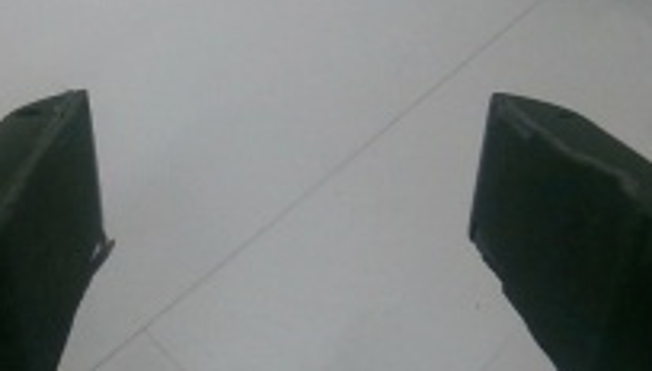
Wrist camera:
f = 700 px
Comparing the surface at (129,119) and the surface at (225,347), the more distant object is the surface at (129,119).
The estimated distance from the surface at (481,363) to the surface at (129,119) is 6 inches.
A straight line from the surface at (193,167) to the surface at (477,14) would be 7 inches long.
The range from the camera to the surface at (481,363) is 10 inches.
